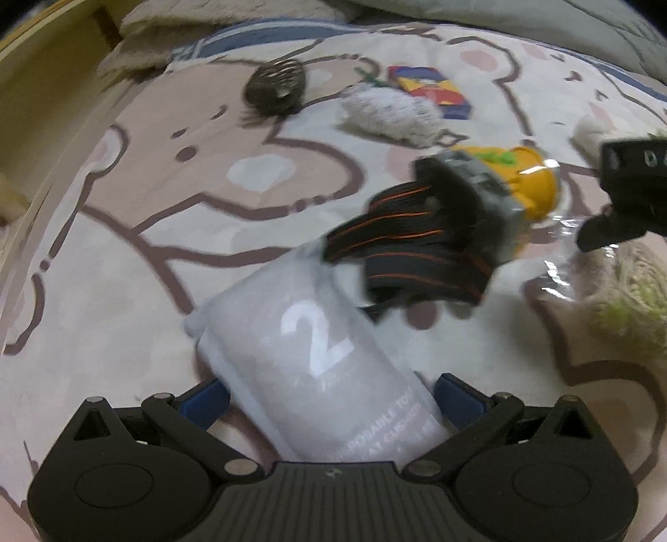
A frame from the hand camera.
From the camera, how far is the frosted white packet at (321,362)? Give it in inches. Approximately 5.0 inches.
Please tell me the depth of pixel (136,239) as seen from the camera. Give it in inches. Approximately 8.4 inches.
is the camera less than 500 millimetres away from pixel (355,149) Yes.
